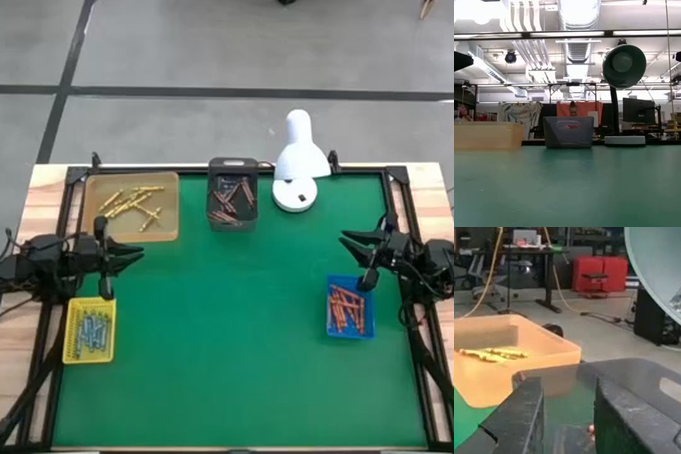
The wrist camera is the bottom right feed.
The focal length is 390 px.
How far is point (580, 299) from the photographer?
537.0 centimetres

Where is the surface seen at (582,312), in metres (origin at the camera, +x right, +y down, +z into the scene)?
(0.167, -0.338, 4.662)

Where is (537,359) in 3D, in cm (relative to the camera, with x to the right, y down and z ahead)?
(-4.4, 2.6, 54.5)

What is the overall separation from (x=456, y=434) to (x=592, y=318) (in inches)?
158.89

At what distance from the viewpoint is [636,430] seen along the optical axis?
0.252 ft

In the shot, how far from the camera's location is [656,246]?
272 millimetres

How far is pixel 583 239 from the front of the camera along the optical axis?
5.514 m

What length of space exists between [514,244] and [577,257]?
1413 mm

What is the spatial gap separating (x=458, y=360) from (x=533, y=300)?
4640mm

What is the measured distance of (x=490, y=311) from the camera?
434.1 centimetres

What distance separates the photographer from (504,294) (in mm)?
4960

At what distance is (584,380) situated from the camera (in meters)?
0.490

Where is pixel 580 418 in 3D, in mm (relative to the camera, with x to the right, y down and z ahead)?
(15, 99, 498)

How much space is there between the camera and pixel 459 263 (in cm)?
440.5

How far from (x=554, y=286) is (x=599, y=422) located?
541.5 cm

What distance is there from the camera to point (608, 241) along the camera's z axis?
571.2 cm
